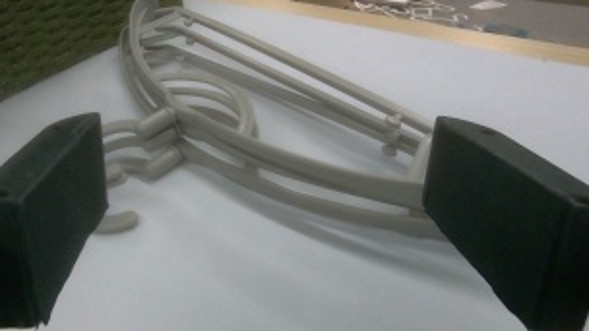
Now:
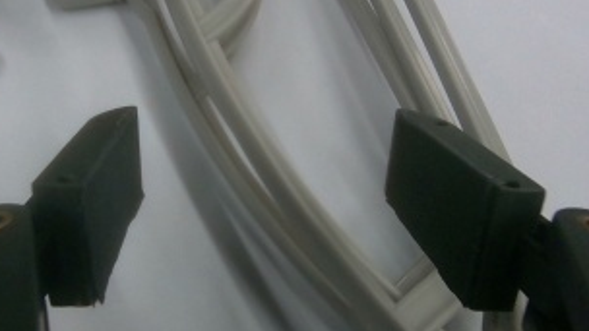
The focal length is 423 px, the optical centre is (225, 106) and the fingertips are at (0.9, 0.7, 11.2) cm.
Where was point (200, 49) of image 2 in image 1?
[246, 140]
